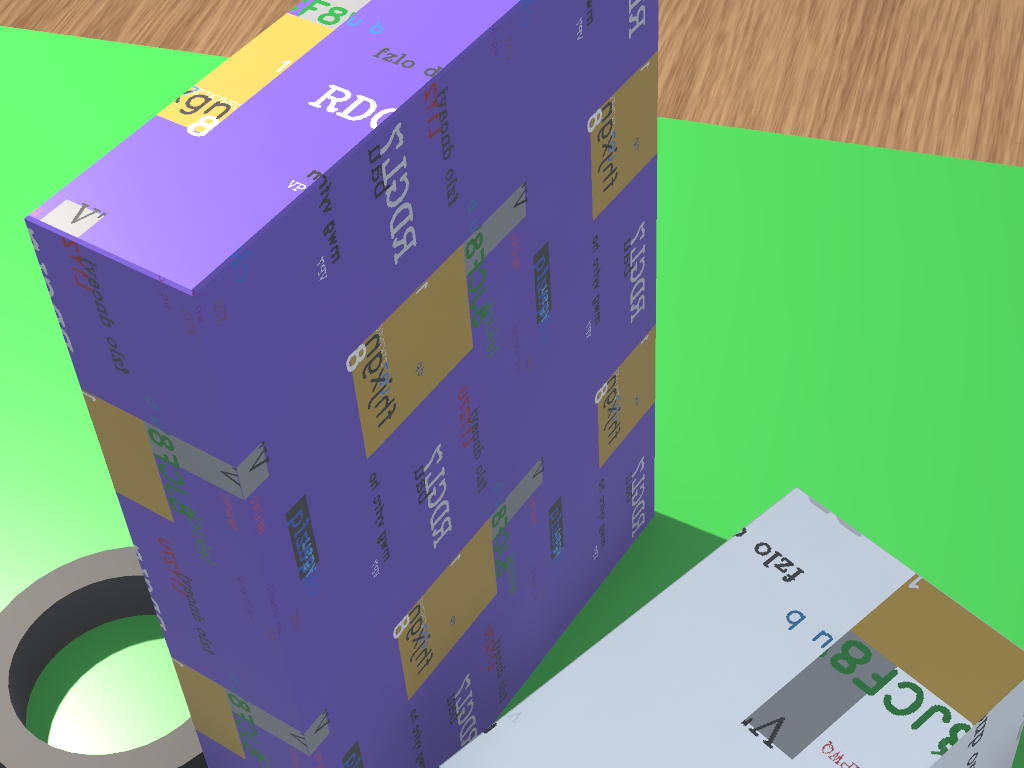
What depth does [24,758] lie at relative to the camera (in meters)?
0.57

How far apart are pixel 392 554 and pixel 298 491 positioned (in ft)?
0.21

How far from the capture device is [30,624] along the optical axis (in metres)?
0.61

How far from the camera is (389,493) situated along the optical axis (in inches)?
18.52

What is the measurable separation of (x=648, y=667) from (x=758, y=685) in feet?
0.11

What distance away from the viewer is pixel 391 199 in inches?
16.31

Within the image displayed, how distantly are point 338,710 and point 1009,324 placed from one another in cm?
37.1

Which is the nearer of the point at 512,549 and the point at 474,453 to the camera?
the point at 474,453

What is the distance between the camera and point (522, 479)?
54.3 cm

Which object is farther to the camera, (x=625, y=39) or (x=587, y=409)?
(x=587, y=409)

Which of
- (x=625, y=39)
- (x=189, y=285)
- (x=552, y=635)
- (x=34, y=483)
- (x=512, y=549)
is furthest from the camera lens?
(x=34, y=483)

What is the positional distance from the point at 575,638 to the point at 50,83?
1.476ft

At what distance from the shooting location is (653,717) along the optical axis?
0.53 m

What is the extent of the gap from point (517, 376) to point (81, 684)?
0.22m

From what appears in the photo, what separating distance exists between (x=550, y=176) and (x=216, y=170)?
12.0cm

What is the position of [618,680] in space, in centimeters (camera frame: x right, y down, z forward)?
(3.3, 9.3, 53.6)

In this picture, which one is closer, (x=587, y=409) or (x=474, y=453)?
(x=474, y=453)

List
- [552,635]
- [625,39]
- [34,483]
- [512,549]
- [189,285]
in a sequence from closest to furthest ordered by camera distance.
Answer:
[189,285] < [625,39] < [512,549] < [552,635] < [34,483]

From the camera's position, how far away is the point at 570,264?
51.4 cm

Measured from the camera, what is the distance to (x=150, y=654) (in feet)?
2.07

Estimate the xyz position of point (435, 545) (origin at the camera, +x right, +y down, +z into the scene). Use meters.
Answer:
(-0.023, 0.048, 0.507)

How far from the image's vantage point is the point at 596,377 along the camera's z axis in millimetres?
563

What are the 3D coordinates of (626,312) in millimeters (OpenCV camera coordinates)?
(38, -24, 564)
